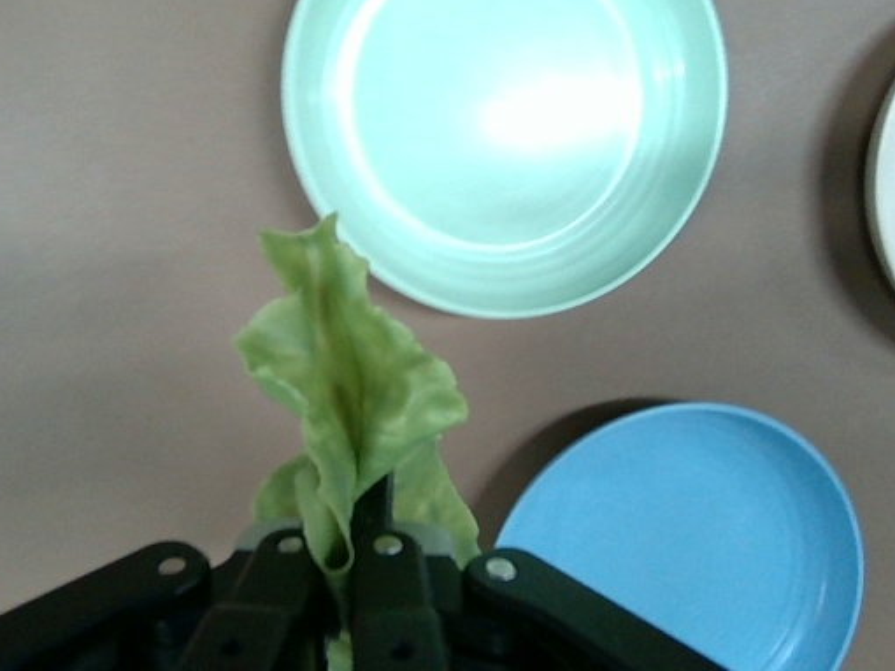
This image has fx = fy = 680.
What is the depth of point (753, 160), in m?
0.341
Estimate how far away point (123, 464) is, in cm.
32.1
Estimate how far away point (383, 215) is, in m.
0.308
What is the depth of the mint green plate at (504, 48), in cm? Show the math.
Physical size ≈ 20.0 cm
Opposite edges: (283, 87), (725, 87)
Size in the image = 725 - 283 = 442 px
Depth = focal length · physical size / size in the image = 680 · 20.0 / 442 = 30.8 cm
